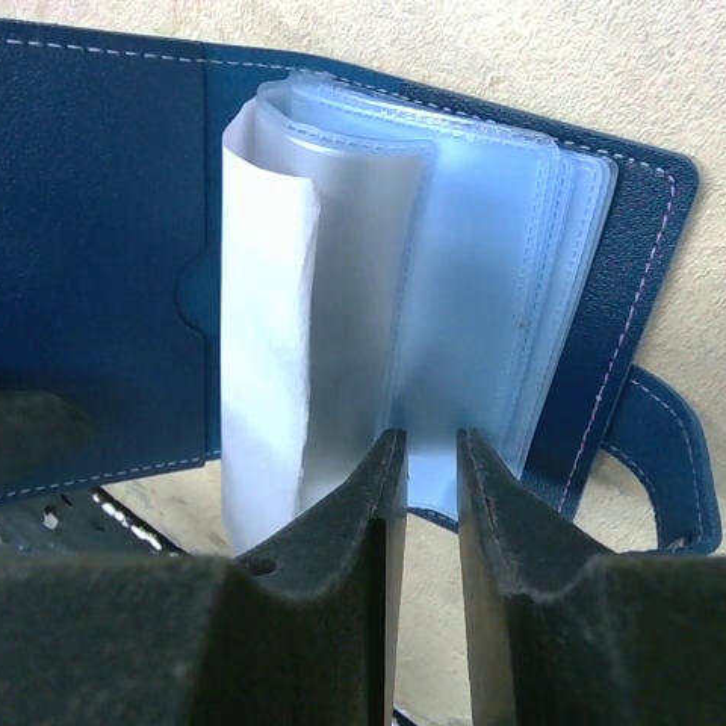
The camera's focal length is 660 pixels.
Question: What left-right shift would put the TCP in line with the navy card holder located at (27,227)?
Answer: 0.075m to the left

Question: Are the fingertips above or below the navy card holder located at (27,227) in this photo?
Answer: below

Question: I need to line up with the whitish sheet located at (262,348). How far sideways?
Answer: 0.031m to the left

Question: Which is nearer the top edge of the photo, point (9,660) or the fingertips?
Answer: the fingertips

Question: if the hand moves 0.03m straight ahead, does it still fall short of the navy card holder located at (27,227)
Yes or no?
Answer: no

